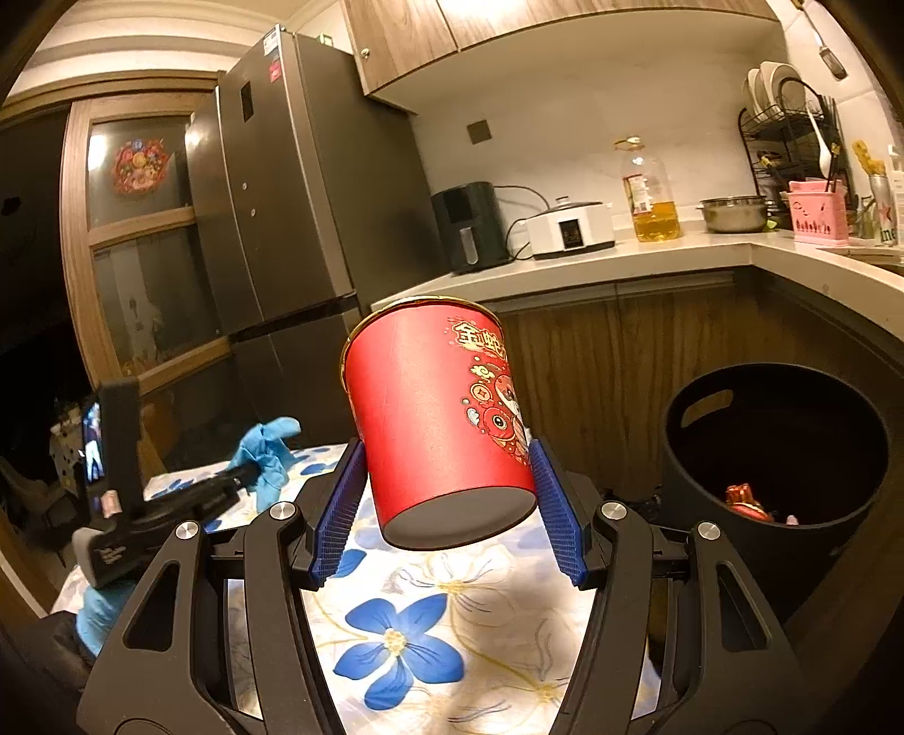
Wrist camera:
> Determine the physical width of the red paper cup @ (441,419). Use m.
roughly 0.056 m
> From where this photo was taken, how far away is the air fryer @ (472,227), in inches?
roughly 41.8 in
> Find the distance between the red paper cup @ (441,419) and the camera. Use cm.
roughly 10.4 cm
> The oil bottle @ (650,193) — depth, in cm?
roughly 80.7 cm
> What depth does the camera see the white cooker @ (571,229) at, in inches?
roughly 34.2 in
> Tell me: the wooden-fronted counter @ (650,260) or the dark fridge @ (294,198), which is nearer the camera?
the wooden-fronted counter
